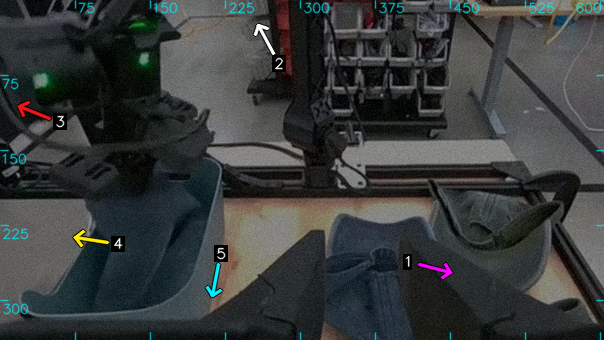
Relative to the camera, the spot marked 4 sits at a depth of 194.0 cm.
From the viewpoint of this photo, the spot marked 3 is 30.4 cm away.
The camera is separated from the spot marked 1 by 7.3 cm.
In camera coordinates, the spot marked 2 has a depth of 278.4 cm.
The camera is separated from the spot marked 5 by 53.2 cm.
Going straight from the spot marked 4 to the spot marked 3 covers 191.1 cm.
